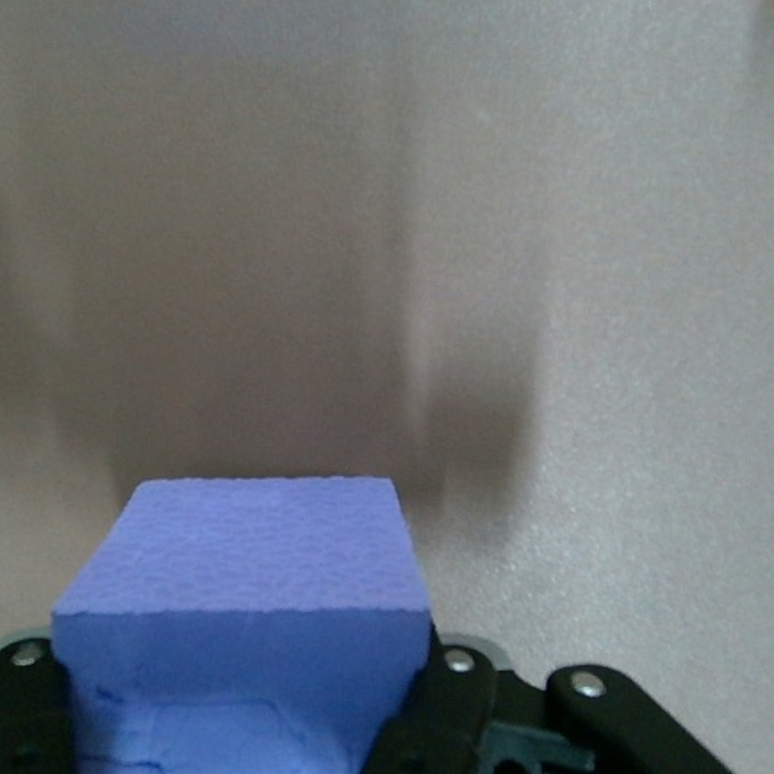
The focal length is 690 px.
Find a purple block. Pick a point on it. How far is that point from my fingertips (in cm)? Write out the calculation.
Where the fingertips would meet: at (261, 618), depth ≈ 16.4 cm
Purple block: at (241, 634), depth ≈ 10.7 cm
Ahead = object depth - fingertip depth = 10.7 - 16.4 = -5.7 cm
Right of the fingertips ≈ 0.0 cm
Down from the fingertips ≈ -1.9 cm
Distance = √(ahead² + right² + down²) = √((-5.7)² + 0.0² + (-1.9)²) = 6.0 cm
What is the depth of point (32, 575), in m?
0.18
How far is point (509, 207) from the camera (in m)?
0.15
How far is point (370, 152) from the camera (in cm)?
14.8
